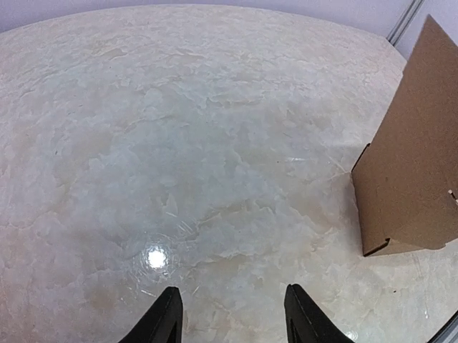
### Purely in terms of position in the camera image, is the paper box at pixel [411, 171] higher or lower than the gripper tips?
higher

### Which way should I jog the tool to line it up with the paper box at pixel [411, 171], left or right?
right

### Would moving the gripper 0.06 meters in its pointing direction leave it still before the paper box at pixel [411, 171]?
yes

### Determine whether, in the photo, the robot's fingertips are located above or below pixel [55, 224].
below

